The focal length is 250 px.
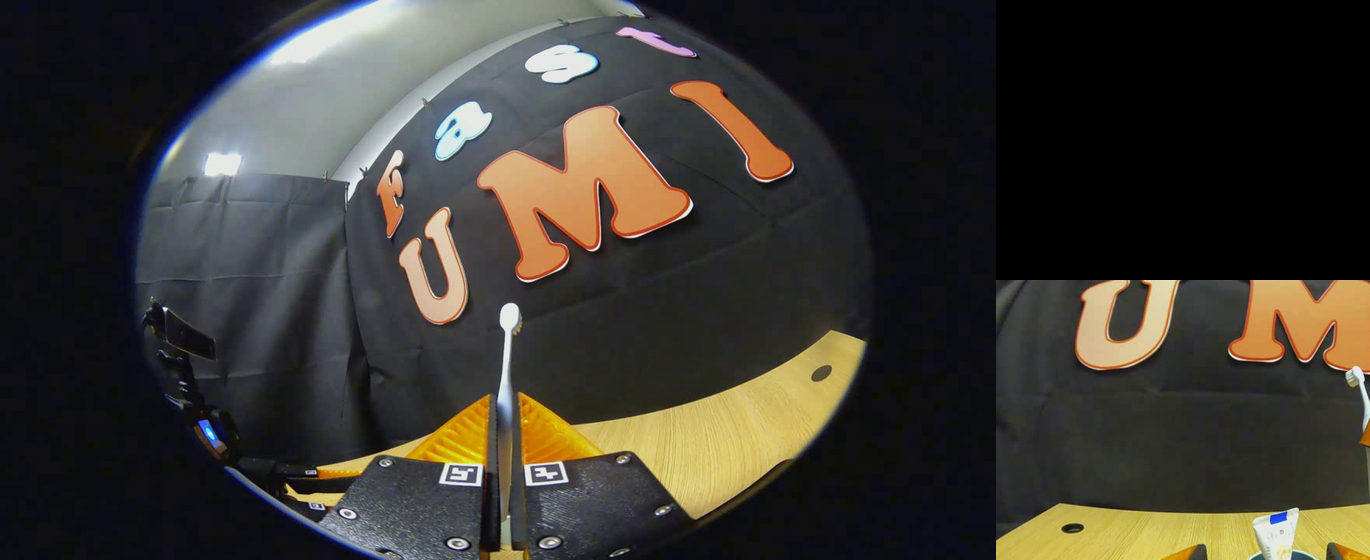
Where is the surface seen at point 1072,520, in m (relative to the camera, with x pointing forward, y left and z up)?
(0.520, 0.295, -0.252)

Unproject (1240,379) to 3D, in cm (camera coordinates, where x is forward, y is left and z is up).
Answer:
(50.5, -11.7, 9.8)

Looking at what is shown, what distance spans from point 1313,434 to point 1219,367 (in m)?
0.27

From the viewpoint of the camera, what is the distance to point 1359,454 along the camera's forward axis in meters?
0.47

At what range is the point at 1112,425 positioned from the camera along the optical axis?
1.821ft

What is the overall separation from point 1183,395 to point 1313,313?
0.36m

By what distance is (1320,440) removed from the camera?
1.604 ft

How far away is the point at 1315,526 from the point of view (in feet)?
1.39

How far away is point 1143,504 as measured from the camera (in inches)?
22.33

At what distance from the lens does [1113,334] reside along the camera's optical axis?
0.54 metres

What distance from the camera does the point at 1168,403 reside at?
0.53m

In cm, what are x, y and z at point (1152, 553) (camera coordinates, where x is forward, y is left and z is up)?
(38.5, 7.3, -26.2)

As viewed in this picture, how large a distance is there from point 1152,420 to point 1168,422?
1.45 inches

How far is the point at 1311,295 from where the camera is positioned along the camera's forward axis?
459 mm

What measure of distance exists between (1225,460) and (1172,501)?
0.17 m

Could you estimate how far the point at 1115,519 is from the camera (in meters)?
0.53

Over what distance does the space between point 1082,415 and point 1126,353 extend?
18.8cm
